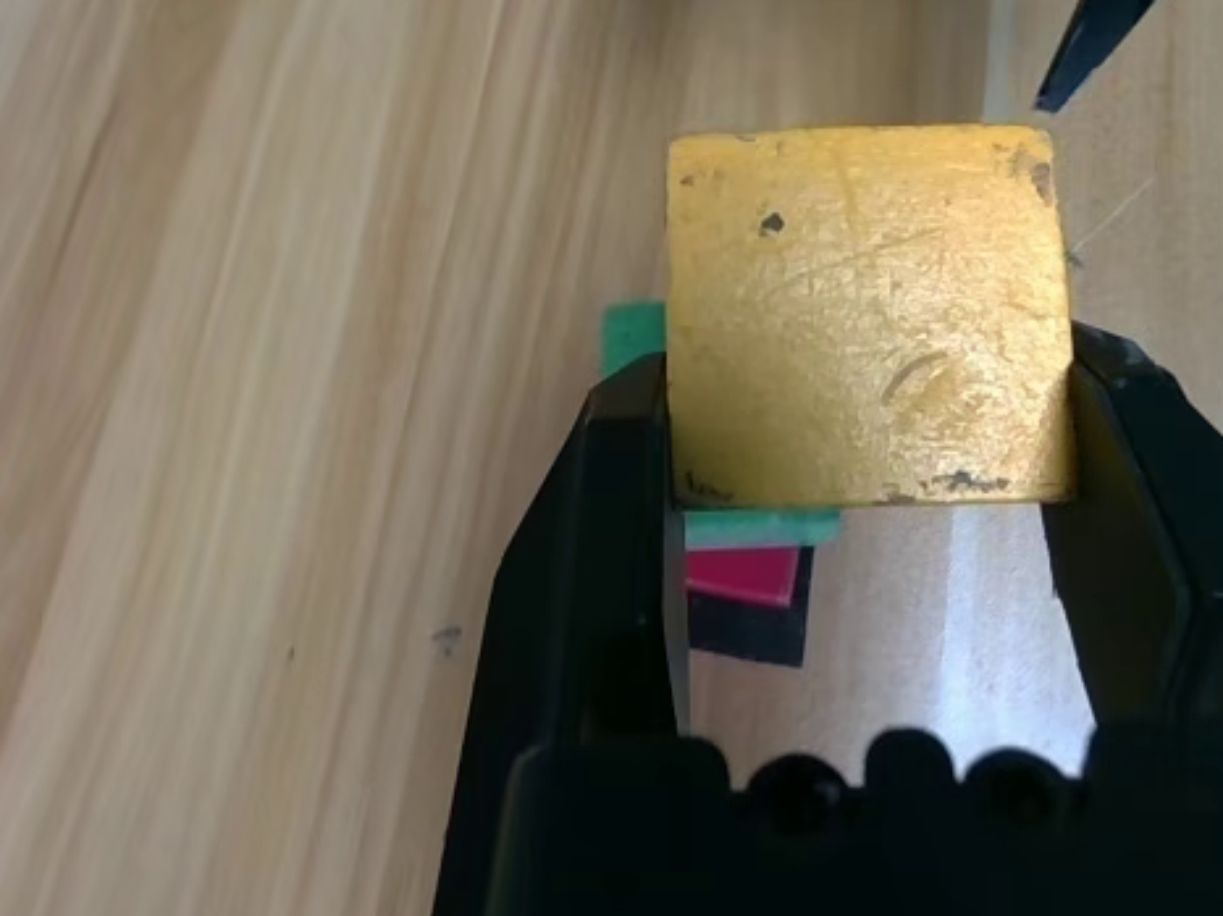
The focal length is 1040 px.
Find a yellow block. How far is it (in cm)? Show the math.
Position in the image: (867, 300)
Edge pixels: (669, 321), (1065, 311)
Apparent span = sqrt((1065 - 669)**2 + (321 - 311)**2) = 396 px
Physical span ~ 3.9 cm
Distance from the camera = focal length * physical span / apparent span = 1040 * 3.9 / 396 = 10.2 cm
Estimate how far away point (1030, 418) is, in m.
0.099
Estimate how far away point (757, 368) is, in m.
0.100
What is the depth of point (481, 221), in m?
0.277
